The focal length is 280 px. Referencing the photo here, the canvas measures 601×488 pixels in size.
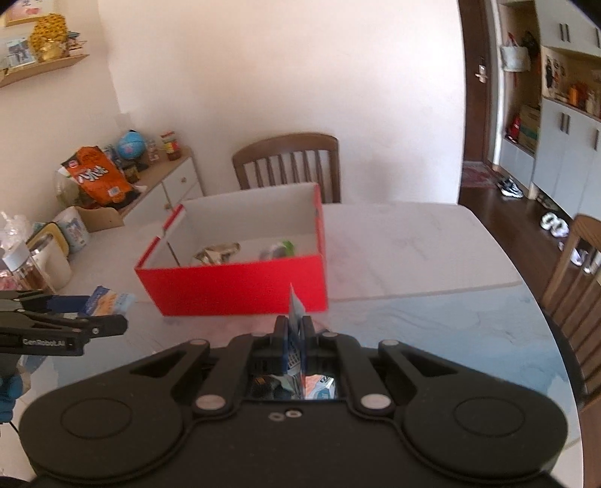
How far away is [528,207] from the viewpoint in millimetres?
1762

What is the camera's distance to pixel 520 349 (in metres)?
0.273

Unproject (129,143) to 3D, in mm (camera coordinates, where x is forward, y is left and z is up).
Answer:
(1054, 762, 522)

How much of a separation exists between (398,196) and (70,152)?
1492 millimetres

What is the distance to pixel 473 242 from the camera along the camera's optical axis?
0.460 meters

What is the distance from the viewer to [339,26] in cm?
80.8

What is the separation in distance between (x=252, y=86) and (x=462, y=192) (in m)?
1.966

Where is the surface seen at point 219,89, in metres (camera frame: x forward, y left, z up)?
(1.018, 0.318, 0.715)

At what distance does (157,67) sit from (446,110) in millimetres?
1301

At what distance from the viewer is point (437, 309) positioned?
363 mm

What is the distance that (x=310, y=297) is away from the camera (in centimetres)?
37.8

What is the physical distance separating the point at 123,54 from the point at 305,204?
1.262 metres

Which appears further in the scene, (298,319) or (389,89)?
(389,89)

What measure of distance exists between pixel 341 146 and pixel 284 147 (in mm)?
247

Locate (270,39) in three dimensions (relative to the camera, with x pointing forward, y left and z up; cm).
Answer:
(86.9, 9.5, 86.8)

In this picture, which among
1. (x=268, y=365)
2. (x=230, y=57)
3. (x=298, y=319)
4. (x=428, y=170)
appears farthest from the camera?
(x=428, y=170)

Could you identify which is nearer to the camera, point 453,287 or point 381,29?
point 453,287

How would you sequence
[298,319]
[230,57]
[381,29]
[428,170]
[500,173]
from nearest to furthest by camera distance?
1. [298,319]
2. [381,29]
3. [230,57]
4. [428,170]
5. [500,173]

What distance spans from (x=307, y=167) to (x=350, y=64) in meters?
0.490

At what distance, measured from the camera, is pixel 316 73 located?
3.122 ft

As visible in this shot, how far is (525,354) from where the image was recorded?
26.4 centimetres

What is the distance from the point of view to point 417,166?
3.765ft

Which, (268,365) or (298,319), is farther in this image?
(298,319)
